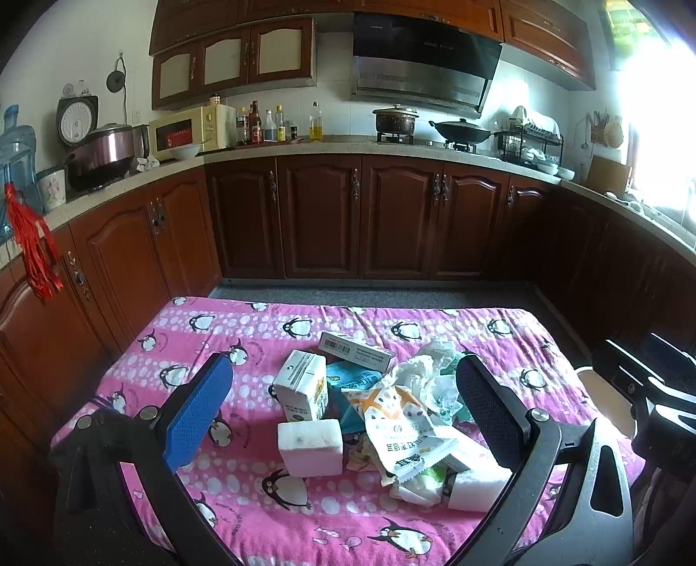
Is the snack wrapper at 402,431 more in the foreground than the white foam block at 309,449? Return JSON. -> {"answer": false}
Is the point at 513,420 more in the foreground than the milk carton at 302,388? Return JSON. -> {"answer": true}
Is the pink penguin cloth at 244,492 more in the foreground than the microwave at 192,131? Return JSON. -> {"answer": true}
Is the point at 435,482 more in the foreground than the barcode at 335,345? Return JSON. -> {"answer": true}
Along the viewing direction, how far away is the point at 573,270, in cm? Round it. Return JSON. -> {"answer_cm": 109}
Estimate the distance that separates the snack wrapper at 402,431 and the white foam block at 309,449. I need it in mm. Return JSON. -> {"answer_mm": 96}
